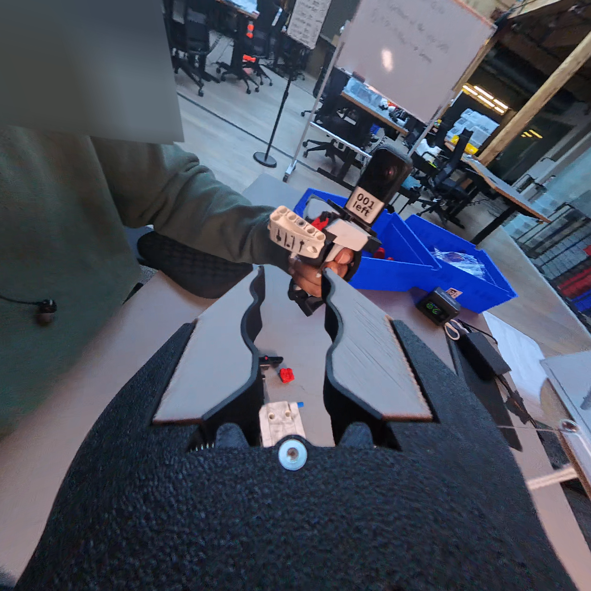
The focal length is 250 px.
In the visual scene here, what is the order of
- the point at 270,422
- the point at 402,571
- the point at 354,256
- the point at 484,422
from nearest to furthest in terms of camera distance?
the point at 402,571
the point at 484,422
the point at 270,422
the point at 354,256

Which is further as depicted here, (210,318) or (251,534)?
(210,318)

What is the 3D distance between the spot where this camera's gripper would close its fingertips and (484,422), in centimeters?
11.2

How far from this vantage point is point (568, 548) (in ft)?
1.170

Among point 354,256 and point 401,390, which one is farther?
point 354,256

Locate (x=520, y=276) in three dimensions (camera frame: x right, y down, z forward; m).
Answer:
(3.242, -0.273, 3.579)

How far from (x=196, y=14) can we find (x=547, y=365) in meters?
3.867

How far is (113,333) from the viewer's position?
295mm

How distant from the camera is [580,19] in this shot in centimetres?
407.7

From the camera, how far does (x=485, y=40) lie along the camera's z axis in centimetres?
169.6

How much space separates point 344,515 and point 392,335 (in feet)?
0.188

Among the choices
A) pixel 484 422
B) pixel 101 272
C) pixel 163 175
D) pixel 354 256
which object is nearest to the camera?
pixel 484 422

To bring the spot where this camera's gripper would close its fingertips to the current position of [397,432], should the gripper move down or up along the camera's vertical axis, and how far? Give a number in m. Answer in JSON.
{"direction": "down", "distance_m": 0.047}

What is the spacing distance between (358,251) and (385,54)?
241.6cm

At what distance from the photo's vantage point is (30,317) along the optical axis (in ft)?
0.704

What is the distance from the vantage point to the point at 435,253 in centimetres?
70.6

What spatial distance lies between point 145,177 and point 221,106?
3.539 metres

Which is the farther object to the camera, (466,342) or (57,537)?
(466,342)

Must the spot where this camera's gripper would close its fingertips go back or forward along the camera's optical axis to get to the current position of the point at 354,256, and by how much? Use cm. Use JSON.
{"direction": "forward", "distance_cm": 9.6}

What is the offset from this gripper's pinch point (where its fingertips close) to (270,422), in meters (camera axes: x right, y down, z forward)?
(-0.022, 0.127, 0.068)

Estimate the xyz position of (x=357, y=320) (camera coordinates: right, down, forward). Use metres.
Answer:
(0.024, 0.010, 0.095)

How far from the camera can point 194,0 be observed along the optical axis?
2.371 metres

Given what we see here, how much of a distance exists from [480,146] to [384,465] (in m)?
6.626

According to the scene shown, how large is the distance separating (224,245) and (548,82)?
242.68 inches

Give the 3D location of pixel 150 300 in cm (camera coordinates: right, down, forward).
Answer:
(-19.9, 0.7, 34.0)

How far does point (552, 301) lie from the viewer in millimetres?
3466

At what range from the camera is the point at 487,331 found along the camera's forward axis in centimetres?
67.4
